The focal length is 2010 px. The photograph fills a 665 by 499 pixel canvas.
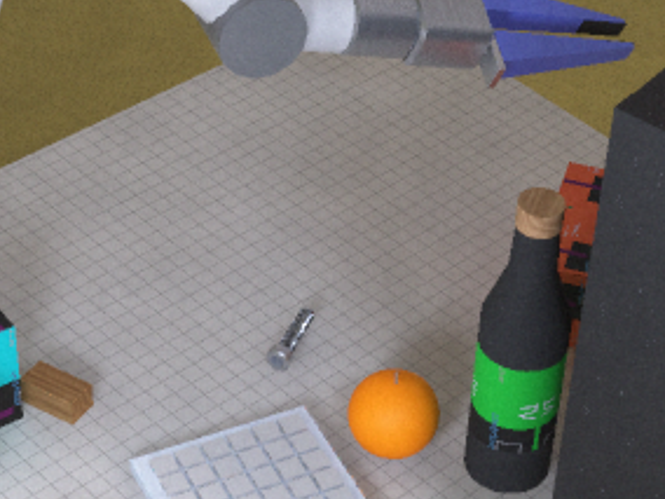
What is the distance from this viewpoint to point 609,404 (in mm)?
1054

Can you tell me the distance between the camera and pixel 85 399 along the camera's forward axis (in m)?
1.406

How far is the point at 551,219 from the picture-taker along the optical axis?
1233 mm

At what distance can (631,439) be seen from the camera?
1.057 m

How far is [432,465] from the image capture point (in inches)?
54.59
